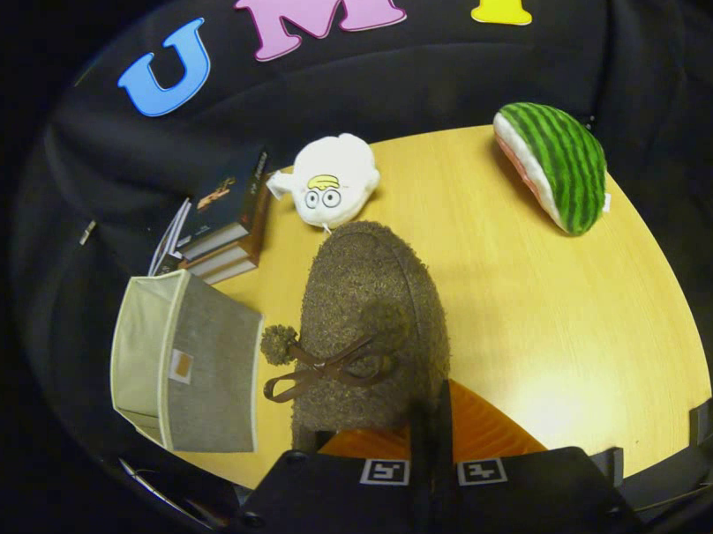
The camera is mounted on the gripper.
**Question:** Please tell me the depth of the watermelon-slice plush near (556, 165) as seen from the camera. No need to be exact.
**Answer:** 31 cm

**Question:** The white plush toy near (331, 180) or the wooden table near (569, 328), farther from camera?
**Answer:** The white plush toy

**Question:** Report the point-to-point distance between the wooden table near (569, 328) and the white plush toy near (331, 180). No need to be exact.
**Answer:** 43 cm

**Question:** camera distance: the spot at (628, 240) less than the spot at (501, 155)? Yes or no?
**Answer:** Yes

**Question:** The spot at (596, 359) — depth? No need to be exact.
**Answer:** 23 cm

**Question:** Between the spot at (596, 359) and the spot at (628, 240), how far is it? No need to be exact.
**Answer:** 22 cm

